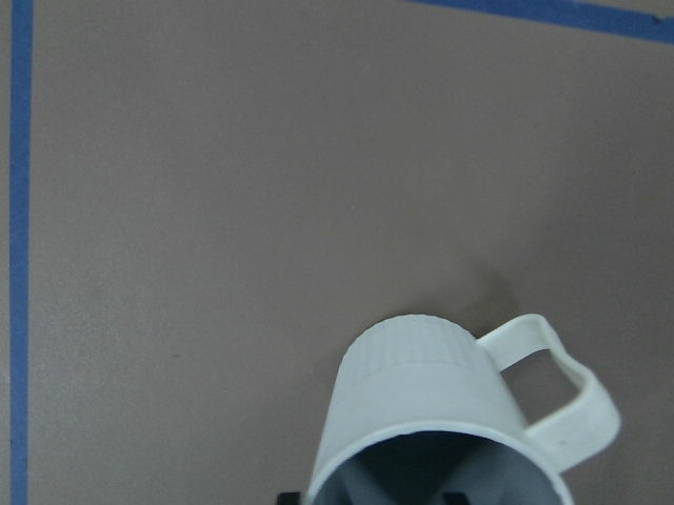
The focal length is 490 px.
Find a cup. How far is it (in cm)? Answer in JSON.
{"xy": [432, 416], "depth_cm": 15.1}
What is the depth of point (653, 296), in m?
0.237
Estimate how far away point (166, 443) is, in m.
0.270
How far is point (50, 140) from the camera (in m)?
0.238
